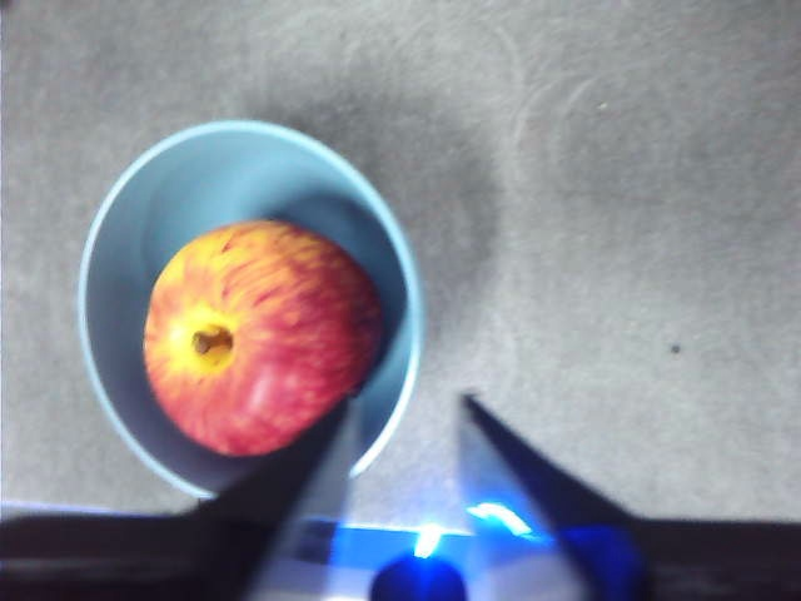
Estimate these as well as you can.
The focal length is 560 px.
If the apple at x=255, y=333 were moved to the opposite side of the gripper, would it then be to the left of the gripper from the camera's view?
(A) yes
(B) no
(B)
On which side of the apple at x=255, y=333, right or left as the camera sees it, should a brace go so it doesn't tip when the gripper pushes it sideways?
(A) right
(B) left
(B)
